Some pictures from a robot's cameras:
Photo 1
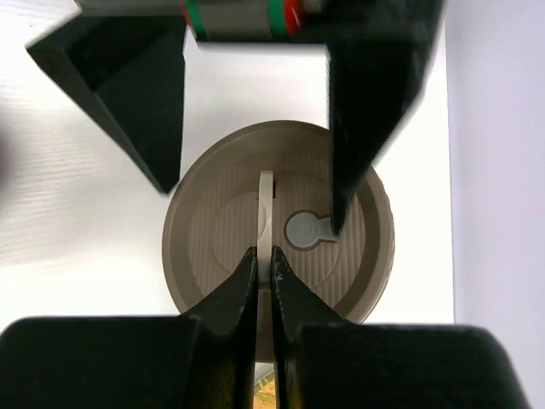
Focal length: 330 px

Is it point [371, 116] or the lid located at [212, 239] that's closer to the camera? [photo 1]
Point [371, 116] sits closer.

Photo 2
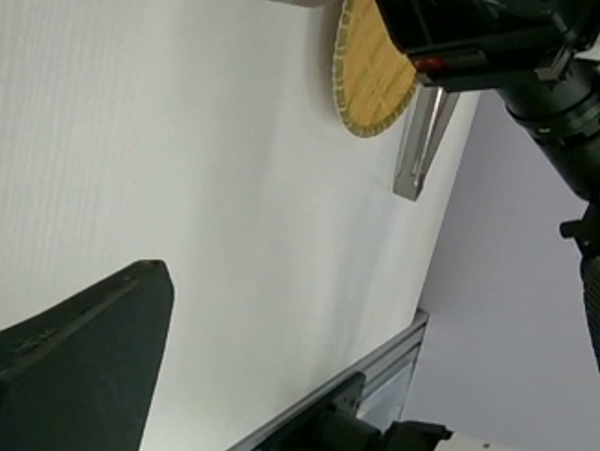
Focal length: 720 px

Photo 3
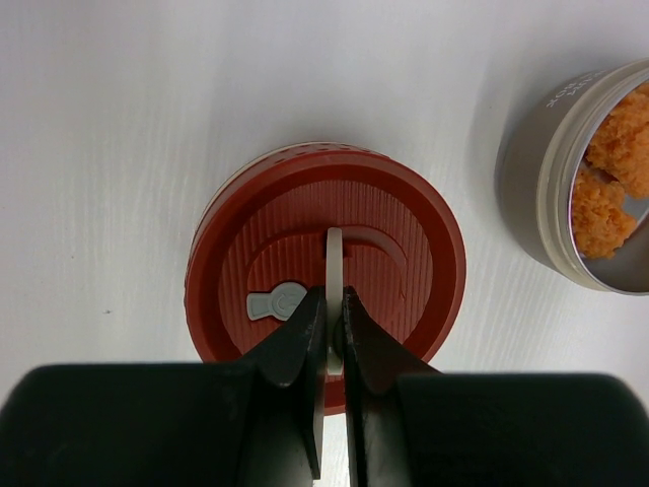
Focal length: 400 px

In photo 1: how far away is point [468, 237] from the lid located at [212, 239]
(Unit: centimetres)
The distance is about 49.1 cm.

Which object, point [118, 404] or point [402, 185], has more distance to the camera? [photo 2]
I think point [402, 185].

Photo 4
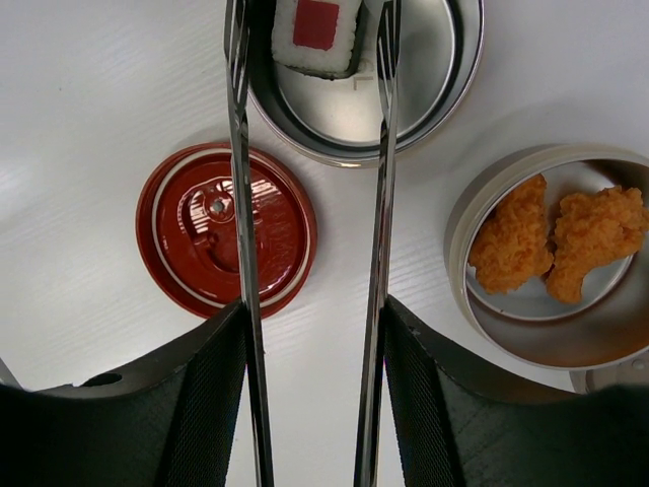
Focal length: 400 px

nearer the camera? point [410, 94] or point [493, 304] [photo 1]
Point [410, 94], by the look of it.

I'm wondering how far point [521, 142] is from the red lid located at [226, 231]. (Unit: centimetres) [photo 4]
I get 18.7 cm.

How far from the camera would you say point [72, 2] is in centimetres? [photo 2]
30.9 cm, roughly.

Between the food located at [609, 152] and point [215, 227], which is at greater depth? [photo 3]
That's the food located at [609, 152].

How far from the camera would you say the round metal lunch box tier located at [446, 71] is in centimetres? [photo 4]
The camera is 21.8 cm from the round metal lunch box tier located at [446, 71].

